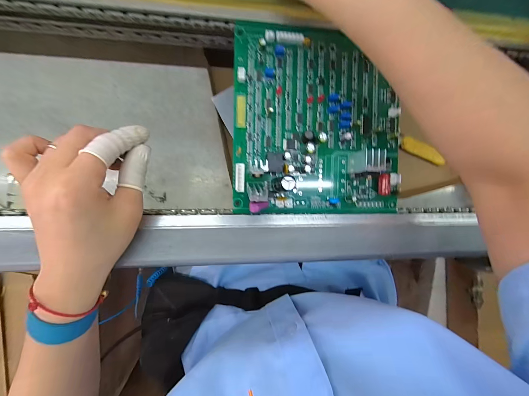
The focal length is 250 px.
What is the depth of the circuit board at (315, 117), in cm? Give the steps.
Opposite edges: (315, 28), (315, 213)
True size: about 18.8 cm
Apparent size = 213 - 28 = 185 px
Distance = focal length * true size / apparent size = 250 * 18.8 / 185 = 25.4 cm
